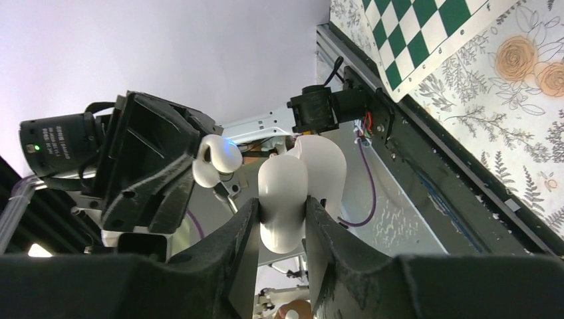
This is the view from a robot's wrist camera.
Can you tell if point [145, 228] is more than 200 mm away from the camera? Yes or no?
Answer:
yes
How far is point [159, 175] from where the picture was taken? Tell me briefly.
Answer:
172 mm or so.
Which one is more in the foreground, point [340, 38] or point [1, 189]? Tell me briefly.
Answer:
Point [340, 38].
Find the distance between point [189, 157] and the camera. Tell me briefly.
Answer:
That's 150 mm.
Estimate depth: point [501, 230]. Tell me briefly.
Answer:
317 mm from the camera.
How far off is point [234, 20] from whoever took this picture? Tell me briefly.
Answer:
It's roughly 700 mm from the lens.
